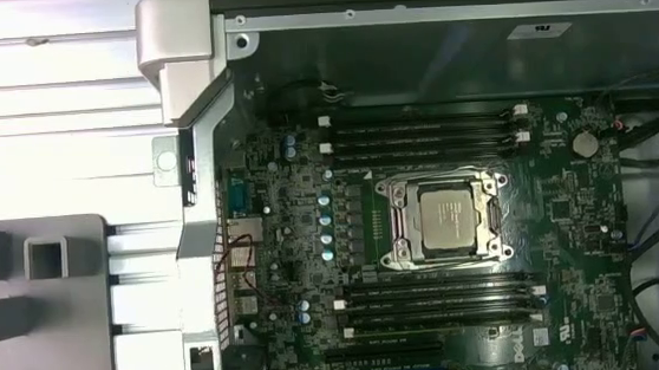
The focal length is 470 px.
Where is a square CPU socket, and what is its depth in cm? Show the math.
Pixel: (448, 211)
Edge pixels: (446, 189), (450, 249)
Size in pixels = √((450 - 446)² + (249 - 189)²) = 60 px
Real size ≈ 4.5 cm
Depth = focal length · real size / size in pixels = 470 · 4.5 / 60 = 35.2 cm
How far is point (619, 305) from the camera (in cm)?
36.1
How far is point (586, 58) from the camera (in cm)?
29.5
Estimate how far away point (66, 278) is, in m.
0.36
